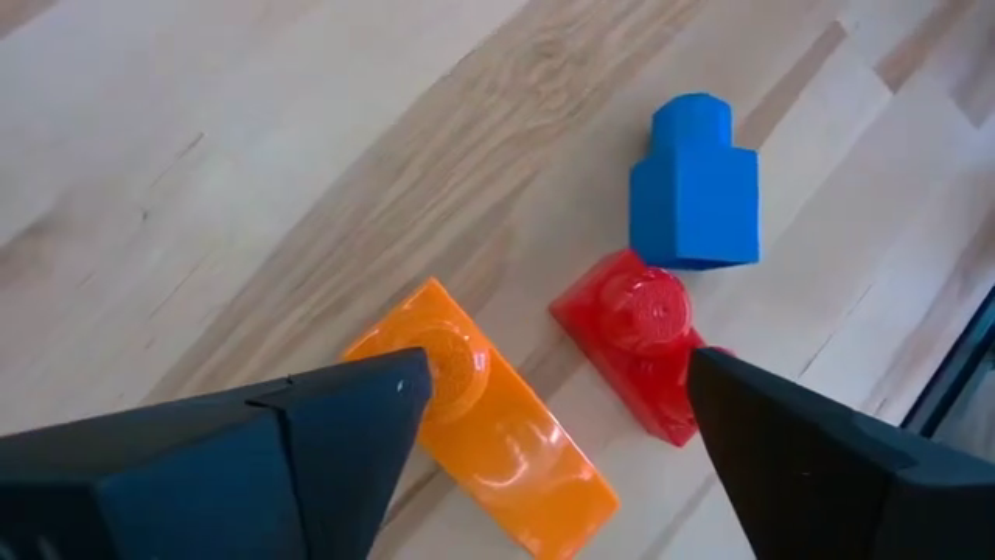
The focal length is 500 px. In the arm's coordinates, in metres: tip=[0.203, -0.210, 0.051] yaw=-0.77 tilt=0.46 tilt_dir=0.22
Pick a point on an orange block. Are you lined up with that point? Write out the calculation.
Orange block: at (484, 413)
Going straight down, the gripper lands at: (485, 347)
Offset right in the image ≈ -0.008 m
Offset up in the image ≈ -0.015 m
Image right, in the arm's axes = (cos(yaw), sin(yaw)) = (cos(-0.77), sin(-0.77)) = (0.718, -0.696)
Image up, in the arm's axes = (-sin(yaw), cos(yaw)) = (0.696, 0.718)
Move = offset right × image right + offset up × image up = -0.008 × (0.718, -0.696) + (-0.015) × (0.696, 0.718) = (-0.016, -0.005) m
New position = tip + move = (0.203, -0.210) + (-0.016, -0.005) = (0.187, -0.215) m
Distance to move = √((-0.016)² + (-0.005)²) = 0.017 m
Lined up (within 0.02 m)? 0.017 < 0.02, so yes
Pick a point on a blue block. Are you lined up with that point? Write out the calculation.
Blue block: at (695, 185)
Going straight down, the gripper lands at: (485, 347)
Offset right in the image ≈ 0.061 m
Offset up in the image ≈ 0.052 m
Image right, in the arm's axes = (cos(yaw), sin(yaw)) = (cos(-0.77), sin(-0.77)) = (0.718, -0.696)
Image up, in the arm's axes = (-sin(yaw), cos(yaw)) = (0.696, 0.718)
Move = offset right × image right + offset up × image up = 0.061 × (0.718, -0.696) + 0.052 × (0.696, 0.718) = (0.080, -0.005) m
New position = tip + move = (0.203, -0.210) + (0.080, -0.005) = (0.283, -0.215) m
Distance to move = √(0.080² + (-0.005)²) = 0.080 m
Lined up (within 0.02 m)? 0.080 ≥ 0.02, so no
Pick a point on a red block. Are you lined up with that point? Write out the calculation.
Red block: at (641, 346)
Going straight down, the gripper lands at: (485, 347)
Offset right in the image ≈ 0.040 m
Offset up in the image ≈ 0.002 m
Image right, in the arm's axes = (cos(yaw), sin(yaw)) = (cos(-0.77), sin(-0.77)) = (0.718, -0.696)
Image up, in the arm's axes = (-sin(yaw), cos(yaw)) = (0.696, 0.718)
Move = offset right × image right + offset up × image up = 0.040 × (0.718, -0.696) + 0.002 × (0.696, 0.718) = (0.030, -0.026) m
New position = tip + move = (0.203, -0.210) + (0.030, -0.026) = (0.233, -0.236) m
Distance to move = √(0.030² + (-0.026)²) = 0.040 m
Lined up (within 0.02 m)? 0.040 ≥ 0.02, so no
